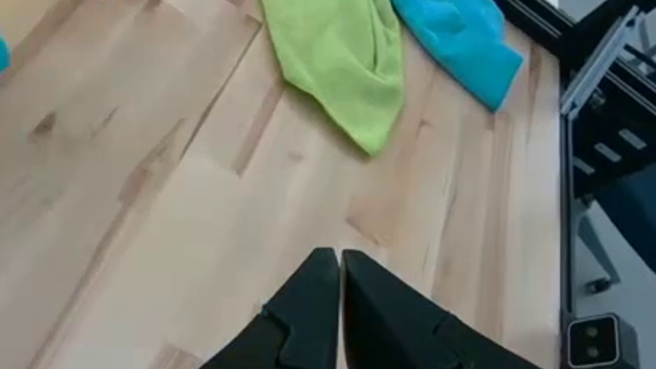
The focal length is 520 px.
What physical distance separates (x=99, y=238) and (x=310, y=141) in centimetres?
18.6

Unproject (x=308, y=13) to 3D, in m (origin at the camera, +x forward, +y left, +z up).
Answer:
(0.483, 0.019, 0.160)

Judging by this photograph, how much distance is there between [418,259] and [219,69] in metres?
0.222

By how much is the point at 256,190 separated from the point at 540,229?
0.306m

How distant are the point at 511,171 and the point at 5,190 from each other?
0.457 meters

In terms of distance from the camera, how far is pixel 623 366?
41.2 cm

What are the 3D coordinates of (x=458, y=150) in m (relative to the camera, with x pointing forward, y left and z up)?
(0.518, -0.127, 0.033)

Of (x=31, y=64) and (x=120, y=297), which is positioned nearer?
(x=120, y=297)

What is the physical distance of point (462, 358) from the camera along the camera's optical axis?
0.206 ft

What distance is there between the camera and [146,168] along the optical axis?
1.108 feet

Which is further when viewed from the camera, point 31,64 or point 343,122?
point 343,122

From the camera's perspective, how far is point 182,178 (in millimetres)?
349

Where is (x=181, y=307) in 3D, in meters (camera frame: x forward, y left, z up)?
(0.310, 0.090, -0.075)

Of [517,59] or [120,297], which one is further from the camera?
[517,59]

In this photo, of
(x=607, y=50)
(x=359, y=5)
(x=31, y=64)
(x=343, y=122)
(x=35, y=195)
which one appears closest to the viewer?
(x=35, y=195)

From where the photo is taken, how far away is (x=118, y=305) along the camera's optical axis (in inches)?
11.47

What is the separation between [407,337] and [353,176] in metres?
0.364

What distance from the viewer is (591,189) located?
0.860 meters

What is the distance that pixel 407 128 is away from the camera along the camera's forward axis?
0.493 metres

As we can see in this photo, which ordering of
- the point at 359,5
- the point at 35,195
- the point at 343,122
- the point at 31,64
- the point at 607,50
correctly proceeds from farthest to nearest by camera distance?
the point at 607,50 → the point at 359,5 → the point at 343,122 → the point at 31,64 → the point at 35,195

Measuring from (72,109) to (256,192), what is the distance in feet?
0.447

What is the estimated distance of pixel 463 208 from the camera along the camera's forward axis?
1.583 feet

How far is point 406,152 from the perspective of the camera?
47.7cm
